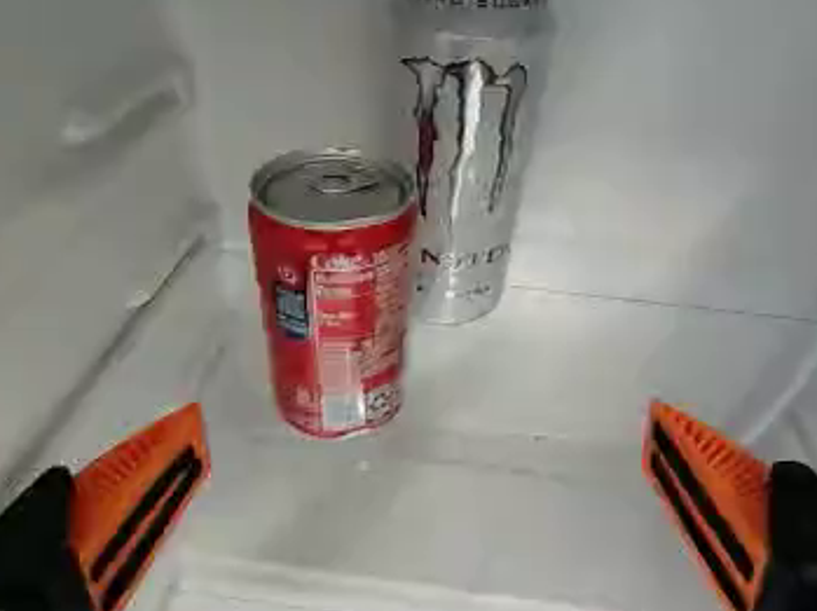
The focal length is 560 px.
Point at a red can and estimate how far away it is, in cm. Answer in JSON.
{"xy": [333, 214], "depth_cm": 17.0}
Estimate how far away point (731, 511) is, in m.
0.129
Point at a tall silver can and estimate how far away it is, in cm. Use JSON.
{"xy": [474, 24], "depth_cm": 19.4}
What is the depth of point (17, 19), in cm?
18.2
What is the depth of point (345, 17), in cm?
25.9
